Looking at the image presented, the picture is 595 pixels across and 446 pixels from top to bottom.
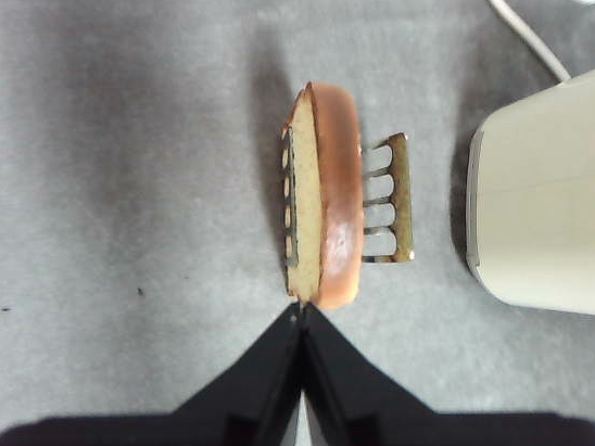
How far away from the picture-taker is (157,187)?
31.4cm

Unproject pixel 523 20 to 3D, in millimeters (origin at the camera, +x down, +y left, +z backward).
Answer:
(-171, -190, -413)

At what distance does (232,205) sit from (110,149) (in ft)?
0.273

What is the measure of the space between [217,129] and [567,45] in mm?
315

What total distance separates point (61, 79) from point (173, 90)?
0.216 feet

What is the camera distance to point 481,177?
1.132 feet

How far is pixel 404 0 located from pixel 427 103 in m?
0.082

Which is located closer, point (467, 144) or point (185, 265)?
point (185, 265)

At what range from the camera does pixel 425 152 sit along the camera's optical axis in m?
0.375

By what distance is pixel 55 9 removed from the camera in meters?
0.304

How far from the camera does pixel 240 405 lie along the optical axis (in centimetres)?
8.1

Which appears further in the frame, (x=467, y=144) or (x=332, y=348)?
(x=467, y=144)

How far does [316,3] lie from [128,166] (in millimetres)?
179

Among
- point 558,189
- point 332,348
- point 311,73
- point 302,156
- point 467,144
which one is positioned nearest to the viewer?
point 332,348

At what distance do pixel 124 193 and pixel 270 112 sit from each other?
11.2 cm

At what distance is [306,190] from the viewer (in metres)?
0.230

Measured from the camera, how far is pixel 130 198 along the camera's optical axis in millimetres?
309

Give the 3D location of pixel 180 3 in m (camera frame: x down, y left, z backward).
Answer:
(-0.146, 0.077, -0.328)

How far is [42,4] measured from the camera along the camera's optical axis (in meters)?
0.302

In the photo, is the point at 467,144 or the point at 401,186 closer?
the point at 401,186

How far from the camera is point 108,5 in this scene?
12.34 inches

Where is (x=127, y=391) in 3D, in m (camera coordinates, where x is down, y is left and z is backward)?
(0.101, 0.102, -0.300)

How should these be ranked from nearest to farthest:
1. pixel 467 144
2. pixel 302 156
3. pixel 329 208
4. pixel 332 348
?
pixel 332 348, pixel 329 208, pixel 302 156, pixel 467 144
